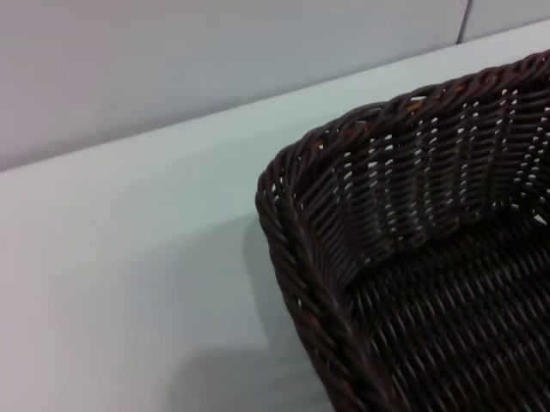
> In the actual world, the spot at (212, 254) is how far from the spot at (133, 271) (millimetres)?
Just about 52 millimetres.
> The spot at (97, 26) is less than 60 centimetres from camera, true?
Yes
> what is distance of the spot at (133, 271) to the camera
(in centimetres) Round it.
Its depth is about 34 centimetres.
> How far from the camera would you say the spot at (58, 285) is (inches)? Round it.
About 13 inches.
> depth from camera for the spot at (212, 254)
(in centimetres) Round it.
Depth: 35 centimetres.
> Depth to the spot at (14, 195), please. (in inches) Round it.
Approximately 15 inches.
